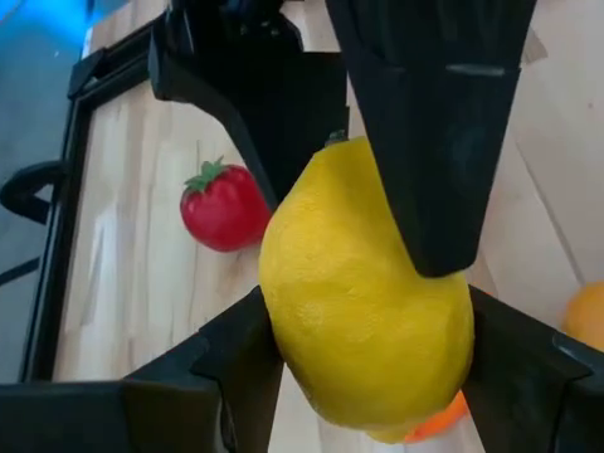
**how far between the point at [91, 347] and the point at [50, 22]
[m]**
approx. 3.809 m

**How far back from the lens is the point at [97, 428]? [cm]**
approx. 3.7 cm

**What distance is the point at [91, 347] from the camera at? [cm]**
approx. 39.1 cm

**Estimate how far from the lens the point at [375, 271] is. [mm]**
approx. 77 mm

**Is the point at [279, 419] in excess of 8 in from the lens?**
yes

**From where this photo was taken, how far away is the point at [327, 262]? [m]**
approx. 0.078 m

